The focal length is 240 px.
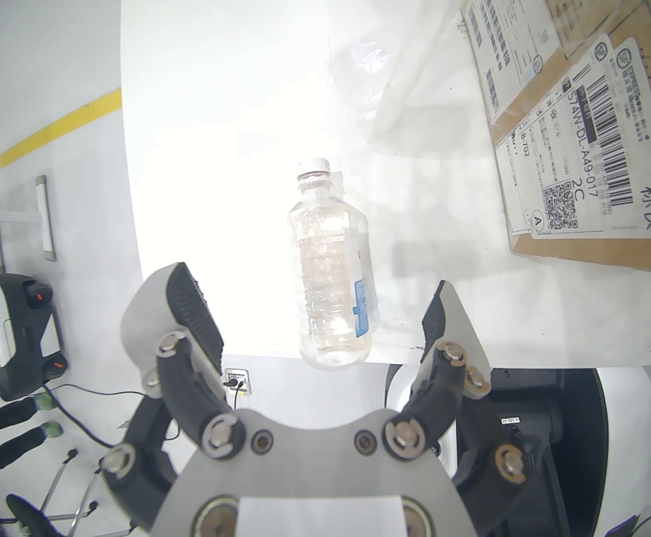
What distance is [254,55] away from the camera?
25.6cm

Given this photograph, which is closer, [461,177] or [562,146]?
[562,146]

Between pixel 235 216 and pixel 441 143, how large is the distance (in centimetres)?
22.1

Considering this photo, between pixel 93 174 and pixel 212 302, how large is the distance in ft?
4.921

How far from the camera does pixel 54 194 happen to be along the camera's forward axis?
1.292 m

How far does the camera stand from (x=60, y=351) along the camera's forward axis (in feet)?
4.396

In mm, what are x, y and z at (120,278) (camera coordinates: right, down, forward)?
(-984, 33, 1181)

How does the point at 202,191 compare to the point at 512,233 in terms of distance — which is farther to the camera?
the point at 202,191

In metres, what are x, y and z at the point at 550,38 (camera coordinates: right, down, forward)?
(0.126, -0.126, 0.111)

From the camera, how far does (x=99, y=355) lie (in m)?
1.242

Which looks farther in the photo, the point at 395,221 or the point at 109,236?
the point at 109,236

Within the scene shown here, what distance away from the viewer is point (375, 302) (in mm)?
244

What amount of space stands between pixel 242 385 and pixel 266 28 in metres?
1.118

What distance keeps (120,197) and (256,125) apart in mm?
1314

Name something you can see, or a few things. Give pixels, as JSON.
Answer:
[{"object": "clear ribbed bottle", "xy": [333, 284]}]

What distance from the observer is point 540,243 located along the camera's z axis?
159mm

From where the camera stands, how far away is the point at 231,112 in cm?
26.5

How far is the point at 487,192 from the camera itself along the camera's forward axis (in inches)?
8.19
